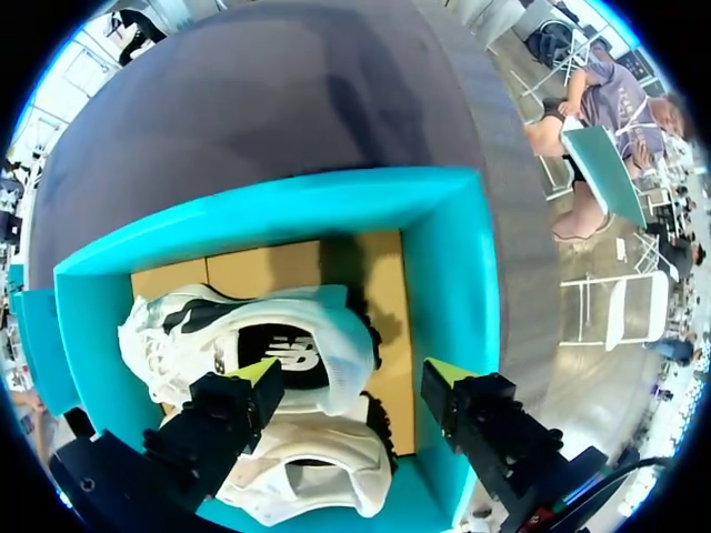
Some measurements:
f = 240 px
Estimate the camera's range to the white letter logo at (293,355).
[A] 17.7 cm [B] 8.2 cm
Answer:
A
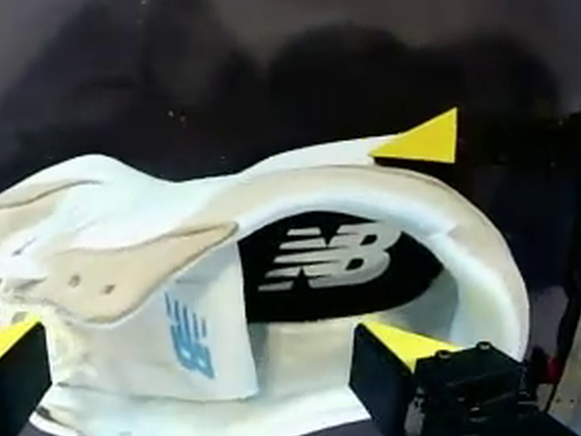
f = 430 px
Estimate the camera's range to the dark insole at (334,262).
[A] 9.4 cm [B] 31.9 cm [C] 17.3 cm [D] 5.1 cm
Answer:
C
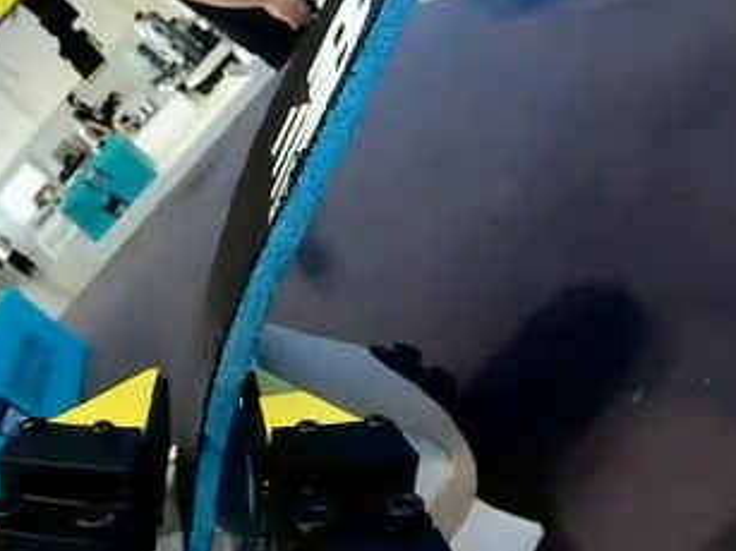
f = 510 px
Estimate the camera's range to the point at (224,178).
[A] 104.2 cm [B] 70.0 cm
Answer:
B
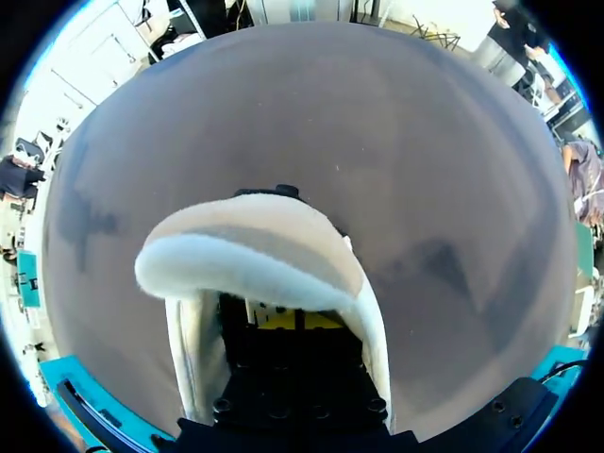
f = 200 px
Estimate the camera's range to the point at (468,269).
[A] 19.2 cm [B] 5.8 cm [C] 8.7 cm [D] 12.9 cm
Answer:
D
